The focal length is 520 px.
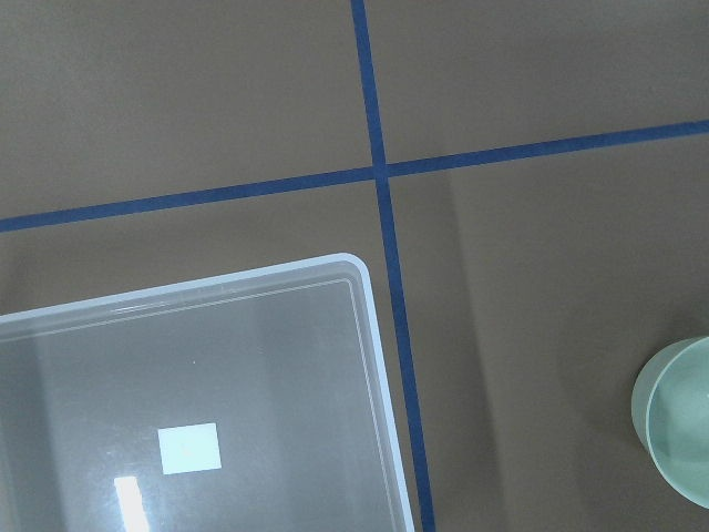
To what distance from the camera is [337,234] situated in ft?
1.275

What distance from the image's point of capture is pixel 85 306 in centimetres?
29.7

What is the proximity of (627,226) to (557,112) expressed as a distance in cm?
9.9

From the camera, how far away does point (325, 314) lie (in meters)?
0.389

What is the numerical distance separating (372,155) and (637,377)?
0.256 m

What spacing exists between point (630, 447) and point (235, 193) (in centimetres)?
35.2

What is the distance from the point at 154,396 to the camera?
394 millimetres

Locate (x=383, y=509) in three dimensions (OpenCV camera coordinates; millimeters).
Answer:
(22, 181, 388)

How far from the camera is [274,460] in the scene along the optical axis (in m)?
0.390

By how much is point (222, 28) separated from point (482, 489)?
0.399 meters

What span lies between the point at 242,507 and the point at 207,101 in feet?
1.014

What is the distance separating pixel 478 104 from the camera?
1.259 feet

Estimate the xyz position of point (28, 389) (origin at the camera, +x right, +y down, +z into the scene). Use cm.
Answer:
(-25.3, 9.3, 39.8)

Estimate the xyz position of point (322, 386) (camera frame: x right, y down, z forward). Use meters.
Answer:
(-0.024, 0.088, 0.389)

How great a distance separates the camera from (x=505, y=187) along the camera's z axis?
38.3 centimetres

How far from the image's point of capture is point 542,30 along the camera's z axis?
1.251 feet

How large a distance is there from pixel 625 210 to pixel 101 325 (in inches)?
15.90

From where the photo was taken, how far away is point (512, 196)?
0.383m
